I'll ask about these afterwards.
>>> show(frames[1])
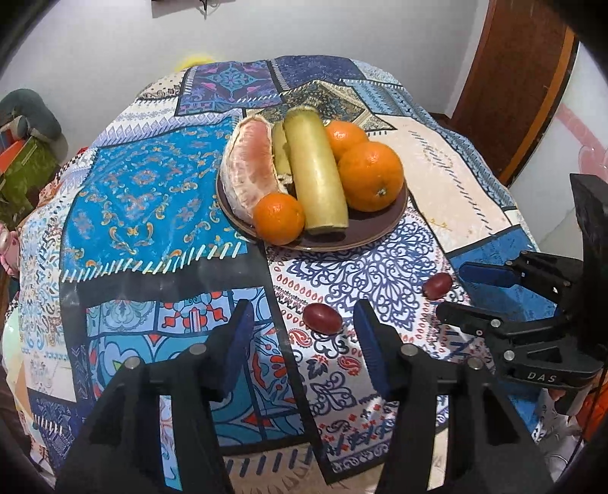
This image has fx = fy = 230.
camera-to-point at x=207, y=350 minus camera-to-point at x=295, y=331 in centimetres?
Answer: -8.0 centimetres
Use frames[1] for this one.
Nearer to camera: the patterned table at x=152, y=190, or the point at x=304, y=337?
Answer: The point at x=304, y=337
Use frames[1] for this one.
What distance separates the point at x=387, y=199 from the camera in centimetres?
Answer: 19.0 centimetres
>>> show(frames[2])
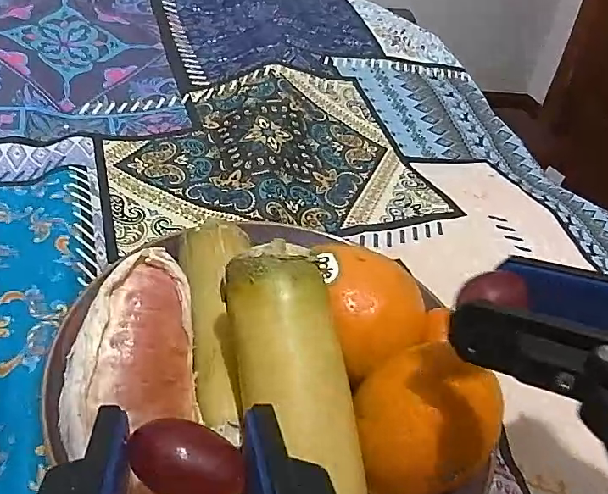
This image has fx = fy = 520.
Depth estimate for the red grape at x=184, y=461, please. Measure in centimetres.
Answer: 10.6 centimetres
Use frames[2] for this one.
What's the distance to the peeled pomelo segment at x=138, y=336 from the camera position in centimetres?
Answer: 15.7 centimetres
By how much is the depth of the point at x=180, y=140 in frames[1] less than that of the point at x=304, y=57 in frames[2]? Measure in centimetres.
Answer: 16.8 centimetres
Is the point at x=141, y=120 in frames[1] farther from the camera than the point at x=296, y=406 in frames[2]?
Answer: Yes
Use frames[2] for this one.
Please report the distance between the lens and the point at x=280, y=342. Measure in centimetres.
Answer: 16.3 centimetres
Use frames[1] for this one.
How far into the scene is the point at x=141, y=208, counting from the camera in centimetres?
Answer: 19.6 centimetres
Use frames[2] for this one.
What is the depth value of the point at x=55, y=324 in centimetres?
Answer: 20.4 centimetres
